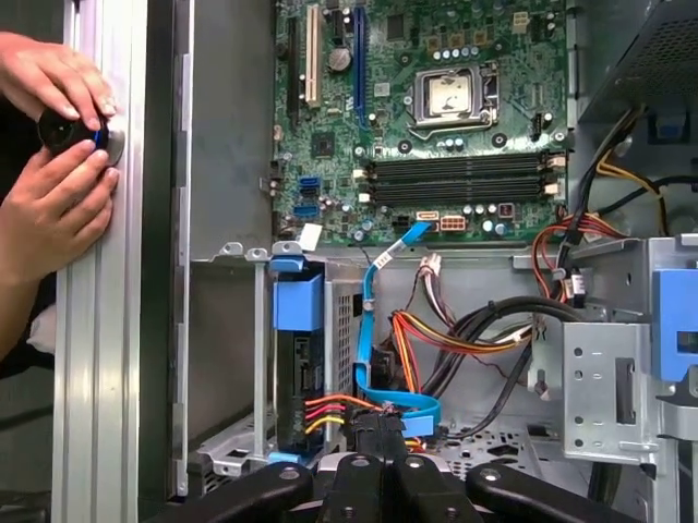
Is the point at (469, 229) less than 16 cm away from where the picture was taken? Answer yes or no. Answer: No.
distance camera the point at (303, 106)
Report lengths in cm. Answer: The camera is 38.9 cm from the point at (303, 106).
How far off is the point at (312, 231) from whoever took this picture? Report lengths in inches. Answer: About 13.0 in from the camera.
